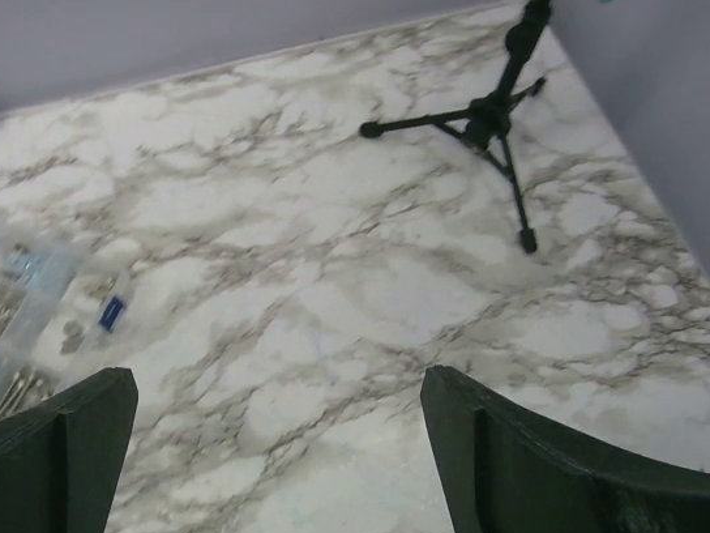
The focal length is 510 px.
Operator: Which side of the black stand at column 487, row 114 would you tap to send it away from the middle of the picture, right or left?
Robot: left
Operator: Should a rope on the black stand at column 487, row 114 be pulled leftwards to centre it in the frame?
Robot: yes
